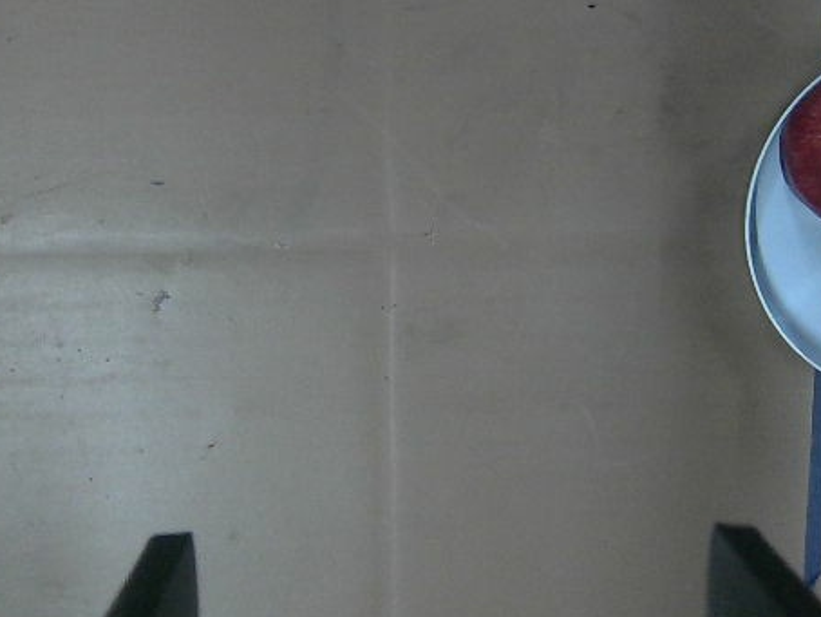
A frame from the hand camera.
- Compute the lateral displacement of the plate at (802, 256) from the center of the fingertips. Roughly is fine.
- 20 centimeters to the right.
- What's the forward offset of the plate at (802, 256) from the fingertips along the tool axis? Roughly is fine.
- 28 centimeters.
